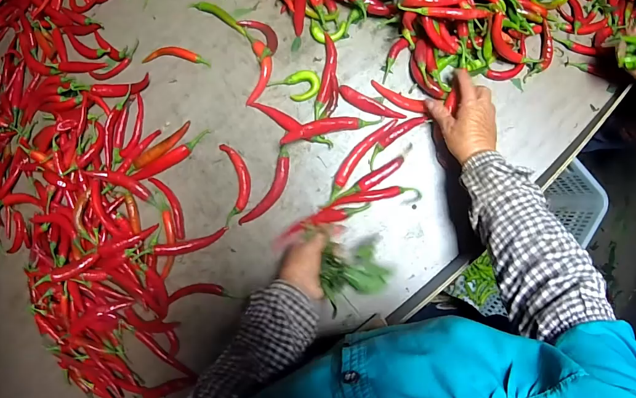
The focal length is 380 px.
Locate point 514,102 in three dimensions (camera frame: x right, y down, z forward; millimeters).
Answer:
(314, -155, 537)

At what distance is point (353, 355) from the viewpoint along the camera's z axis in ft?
1.027

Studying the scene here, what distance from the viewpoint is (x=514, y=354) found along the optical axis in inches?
9.42

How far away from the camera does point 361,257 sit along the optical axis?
0.556 m

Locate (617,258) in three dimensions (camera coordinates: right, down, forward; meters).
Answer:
(1.227, 0.263, 1.193)

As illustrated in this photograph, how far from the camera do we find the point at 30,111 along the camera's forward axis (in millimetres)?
601

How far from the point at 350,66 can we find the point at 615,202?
140.2 centimetres

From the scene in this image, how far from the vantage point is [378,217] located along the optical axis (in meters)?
0.559

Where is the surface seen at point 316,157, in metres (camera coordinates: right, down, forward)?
(-0.003, -0.063, 0.573)

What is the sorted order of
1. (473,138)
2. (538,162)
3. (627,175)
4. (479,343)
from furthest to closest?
(627,175)
(538,162)
(473,138)
(479,343)

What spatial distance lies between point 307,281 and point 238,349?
131 mm

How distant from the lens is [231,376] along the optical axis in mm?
356

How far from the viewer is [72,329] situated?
54.2 cm

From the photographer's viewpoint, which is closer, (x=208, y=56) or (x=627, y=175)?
(x=208, y=56)

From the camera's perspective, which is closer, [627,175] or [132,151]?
[132,151]

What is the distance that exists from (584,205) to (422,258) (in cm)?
83.7

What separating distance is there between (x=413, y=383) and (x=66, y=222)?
0.611 meters

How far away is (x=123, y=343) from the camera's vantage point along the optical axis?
1.979 ft

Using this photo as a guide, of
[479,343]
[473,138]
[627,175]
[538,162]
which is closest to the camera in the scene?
[479,343]

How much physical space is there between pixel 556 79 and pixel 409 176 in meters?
0.309

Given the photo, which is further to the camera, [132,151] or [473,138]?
[132,151]

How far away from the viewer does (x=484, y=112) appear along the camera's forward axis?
0.464 meters

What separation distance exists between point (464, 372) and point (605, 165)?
1577 mm
